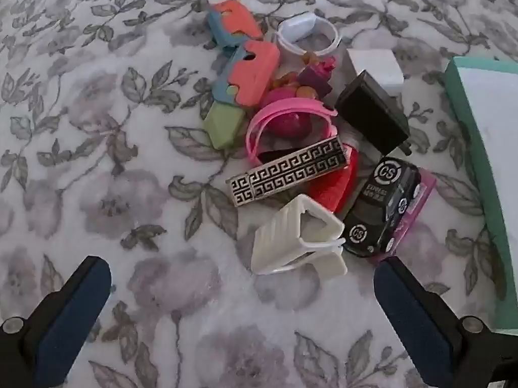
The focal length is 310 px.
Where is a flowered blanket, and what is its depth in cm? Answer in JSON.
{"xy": [60, 143], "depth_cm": 26.0}
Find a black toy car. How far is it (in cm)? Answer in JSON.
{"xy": [384, 200], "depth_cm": 17.3}
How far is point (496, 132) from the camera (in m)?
0.209
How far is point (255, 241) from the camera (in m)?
0.189
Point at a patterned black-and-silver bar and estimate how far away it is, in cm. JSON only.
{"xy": [325, 156], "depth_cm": 18.7}
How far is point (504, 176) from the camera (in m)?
0.193
